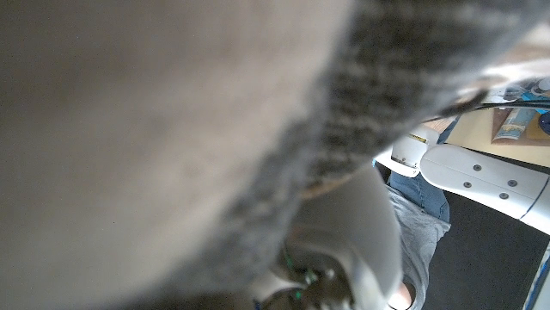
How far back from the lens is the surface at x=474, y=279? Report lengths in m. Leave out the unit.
1.332

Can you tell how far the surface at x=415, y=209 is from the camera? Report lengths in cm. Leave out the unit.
99.1

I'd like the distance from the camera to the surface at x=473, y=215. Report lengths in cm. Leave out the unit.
135.0

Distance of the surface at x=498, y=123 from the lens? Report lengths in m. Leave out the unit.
1.378

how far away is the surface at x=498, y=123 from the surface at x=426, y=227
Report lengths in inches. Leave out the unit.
42.7

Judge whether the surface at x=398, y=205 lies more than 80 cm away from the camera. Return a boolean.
True

